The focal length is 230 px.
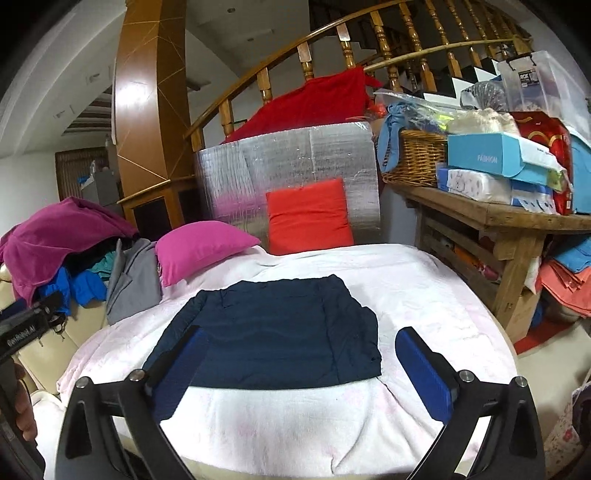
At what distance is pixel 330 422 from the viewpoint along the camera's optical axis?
292mm

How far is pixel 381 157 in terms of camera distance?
0.73m

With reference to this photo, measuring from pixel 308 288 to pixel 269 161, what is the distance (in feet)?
2.74

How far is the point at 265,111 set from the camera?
1.02 metres

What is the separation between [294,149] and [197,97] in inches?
149.07

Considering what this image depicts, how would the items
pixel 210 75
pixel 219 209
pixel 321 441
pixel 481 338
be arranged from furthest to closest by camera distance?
1. pixel 210 75
2. pixel 219 209
3. pixel 481 338
4. pixel 321 441

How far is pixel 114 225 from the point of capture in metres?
0.79

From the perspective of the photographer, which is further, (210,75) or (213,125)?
(210,75)

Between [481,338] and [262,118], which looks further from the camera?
[262,118]

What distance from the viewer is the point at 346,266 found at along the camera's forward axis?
79.7 cm

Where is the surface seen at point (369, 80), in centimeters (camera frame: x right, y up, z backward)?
(38.1, 97.5, -90.1)

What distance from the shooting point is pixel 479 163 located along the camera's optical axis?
43.3 cm

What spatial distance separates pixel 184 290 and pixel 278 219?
570mm

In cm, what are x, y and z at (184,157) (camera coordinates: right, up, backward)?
(-68.6, 61.2, -113.2)

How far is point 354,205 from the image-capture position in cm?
117.9

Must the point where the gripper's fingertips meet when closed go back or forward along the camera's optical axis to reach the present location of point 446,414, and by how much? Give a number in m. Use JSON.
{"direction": "back", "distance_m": 0.076}

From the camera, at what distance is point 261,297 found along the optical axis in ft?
1.80

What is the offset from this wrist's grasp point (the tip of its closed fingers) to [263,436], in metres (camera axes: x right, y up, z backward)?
(-0.059, -0.250, -0.153)

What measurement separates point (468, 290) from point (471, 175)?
33.7cm

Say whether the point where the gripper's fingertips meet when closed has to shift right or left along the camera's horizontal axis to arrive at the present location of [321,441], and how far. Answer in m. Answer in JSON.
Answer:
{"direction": "right", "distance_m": 0.033}

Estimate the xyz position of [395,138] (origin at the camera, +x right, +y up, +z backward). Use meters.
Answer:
(0.349, 0.442, -0.686)

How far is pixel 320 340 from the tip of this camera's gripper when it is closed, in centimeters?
31.1

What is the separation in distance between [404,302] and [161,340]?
0.62 m

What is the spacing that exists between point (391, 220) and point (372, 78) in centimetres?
84.8

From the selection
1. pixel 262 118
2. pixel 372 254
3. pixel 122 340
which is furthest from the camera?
pixel 262 118

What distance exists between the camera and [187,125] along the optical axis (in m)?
1.13

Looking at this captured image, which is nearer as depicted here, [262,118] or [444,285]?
[444,285]
